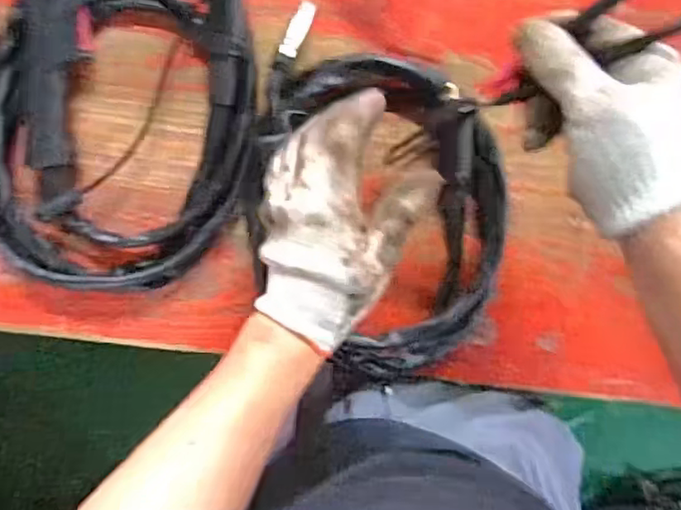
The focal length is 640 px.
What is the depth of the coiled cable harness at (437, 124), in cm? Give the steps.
Edges: (371, 53), (371, 381)
True size ≈ 29.8 cm
Size in the image = 381 − 53 = 328 px
Depth = focal length × true size / size in the image = 640 × 29.8 / 328 = 58.1 cm
